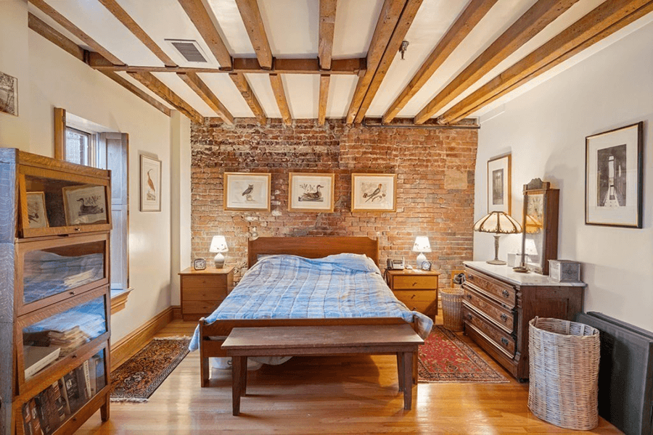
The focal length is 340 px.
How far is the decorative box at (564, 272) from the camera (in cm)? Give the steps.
Edge pixels: (549, 271), (580, 271)
True span ≈ 25.2 cm
Apparent span = 580 - 549 = 31 px
Distance from the camera = focal length × true span / apparent span = 340 × 25.2 / 31 = 276.4 cm
